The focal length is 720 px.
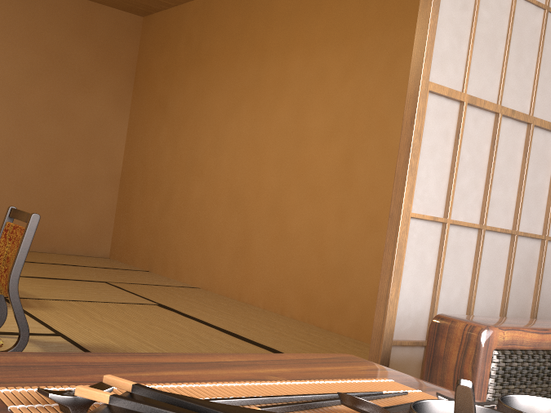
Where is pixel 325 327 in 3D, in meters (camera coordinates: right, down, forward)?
(0.32, 0.77, 4.56)

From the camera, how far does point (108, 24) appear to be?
7343 millimetres

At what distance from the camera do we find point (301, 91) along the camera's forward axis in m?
5.10

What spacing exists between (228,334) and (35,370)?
10.9 ft

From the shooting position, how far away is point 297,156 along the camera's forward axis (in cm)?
504

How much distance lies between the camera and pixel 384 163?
14.1 feet

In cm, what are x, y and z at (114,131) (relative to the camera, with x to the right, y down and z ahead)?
(-163, -77, 745)

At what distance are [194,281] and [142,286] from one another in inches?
23.3

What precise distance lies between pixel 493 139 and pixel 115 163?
6.10 meters

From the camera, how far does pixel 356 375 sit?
0.75m

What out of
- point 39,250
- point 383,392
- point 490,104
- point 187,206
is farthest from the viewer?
point 39,250

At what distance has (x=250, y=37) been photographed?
5758mm

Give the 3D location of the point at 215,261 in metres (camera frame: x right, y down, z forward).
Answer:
(-0.48, 0.44, 5.76)

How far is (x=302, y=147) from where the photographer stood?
5.00 m

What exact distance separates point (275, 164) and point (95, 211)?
9.30ft

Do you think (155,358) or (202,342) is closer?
(155,358)

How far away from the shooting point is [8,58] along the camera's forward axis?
6.83 metres

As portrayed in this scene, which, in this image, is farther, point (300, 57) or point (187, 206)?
point (187, 206)

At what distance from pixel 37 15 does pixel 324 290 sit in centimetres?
417

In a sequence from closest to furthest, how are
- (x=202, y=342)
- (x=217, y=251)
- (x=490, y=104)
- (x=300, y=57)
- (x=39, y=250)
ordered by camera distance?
(x=490, y=104) → (x=202, y=342) → (x=300, y=57) → (x=217, y=251) → (x=39, y=250)

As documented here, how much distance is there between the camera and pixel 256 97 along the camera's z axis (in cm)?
557

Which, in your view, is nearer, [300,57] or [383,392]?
[383,392]

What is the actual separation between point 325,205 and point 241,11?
6.78 feet
